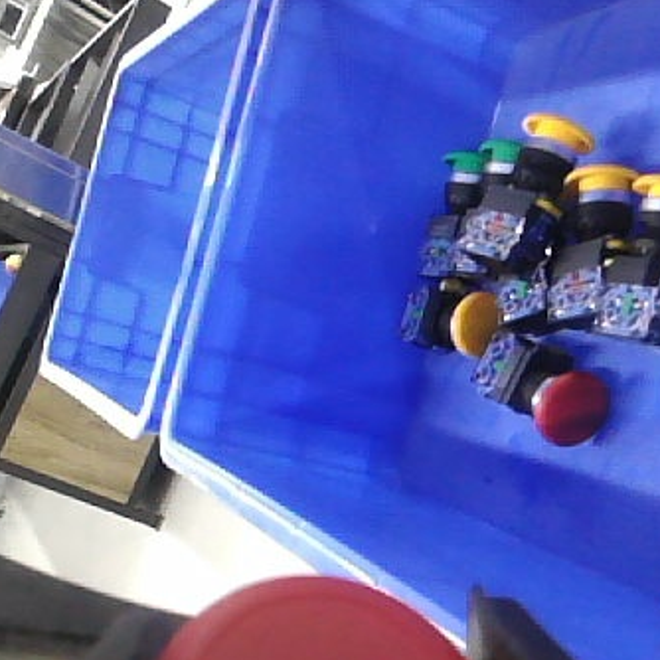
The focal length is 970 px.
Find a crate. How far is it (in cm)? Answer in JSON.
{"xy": [180, 93], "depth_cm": 96.1}
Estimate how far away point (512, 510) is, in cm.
52.3
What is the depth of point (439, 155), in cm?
61.5
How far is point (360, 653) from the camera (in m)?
0.11
